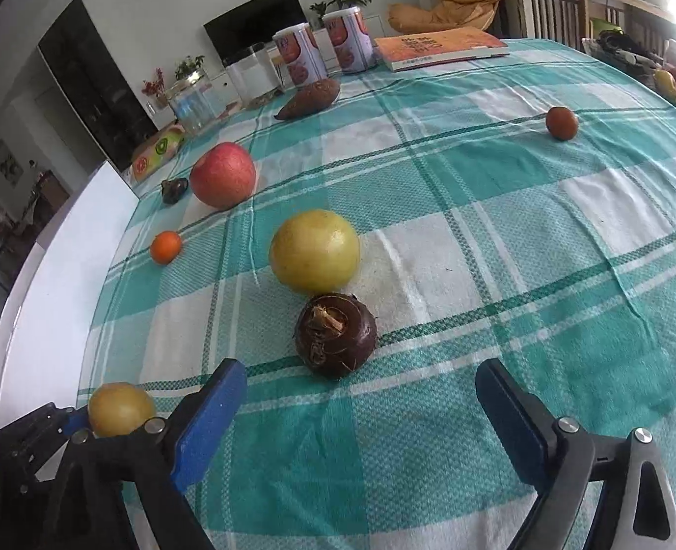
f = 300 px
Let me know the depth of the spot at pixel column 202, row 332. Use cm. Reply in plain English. From the viewpoint of this photo, the spot at pixel column 202, row 332 is 20.0 cm away.
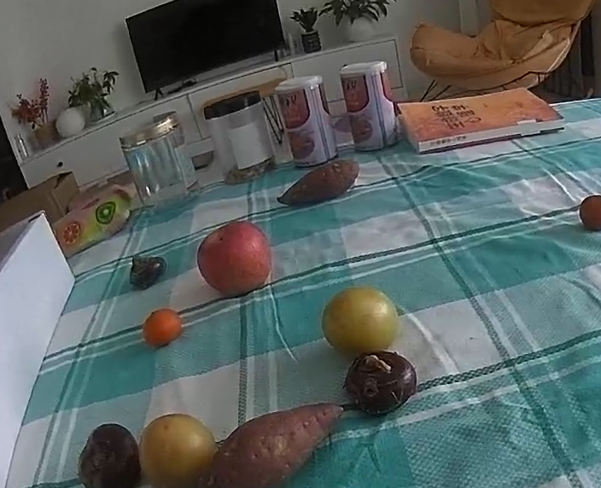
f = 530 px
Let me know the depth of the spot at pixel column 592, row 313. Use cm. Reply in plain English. From the viewpoint of this photo, the spot at pixel column 592, row 313 is 32.1 cm away.
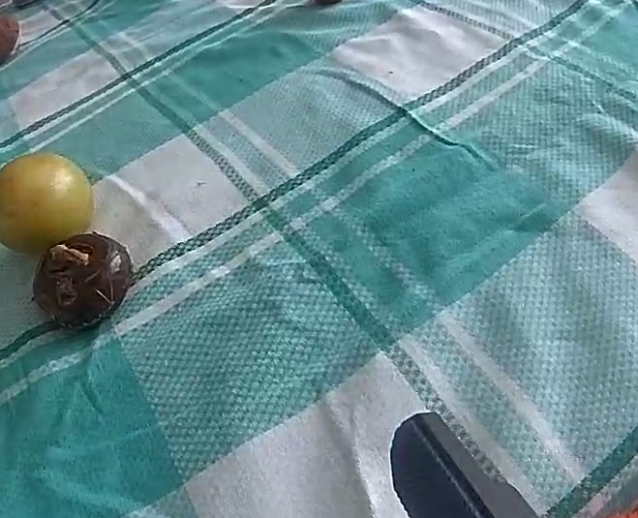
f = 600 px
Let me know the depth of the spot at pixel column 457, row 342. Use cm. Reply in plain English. From the viewpoint of this photo, the spot at pixel column 457, row 342 is 19.4 cm away.
